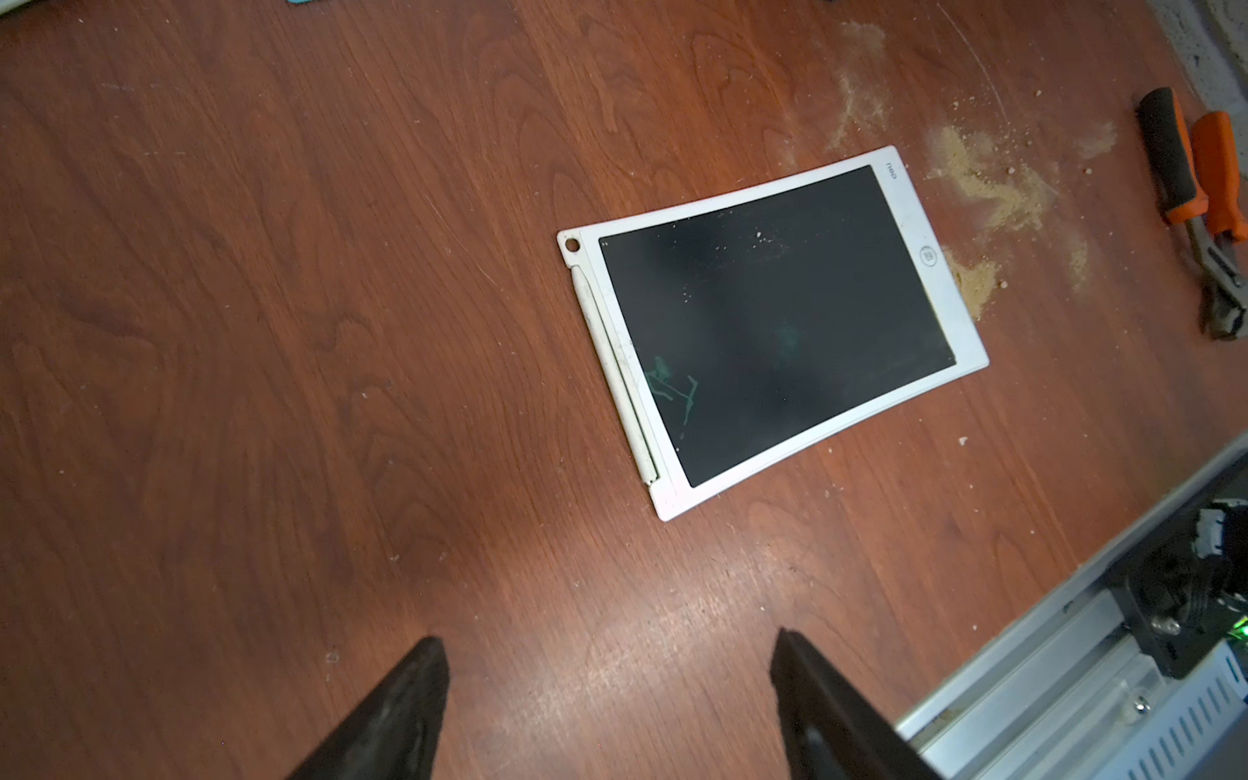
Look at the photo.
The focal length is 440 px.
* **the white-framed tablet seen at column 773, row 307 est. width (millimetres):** 152
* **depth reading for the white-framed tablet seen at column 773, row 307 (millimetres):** 266
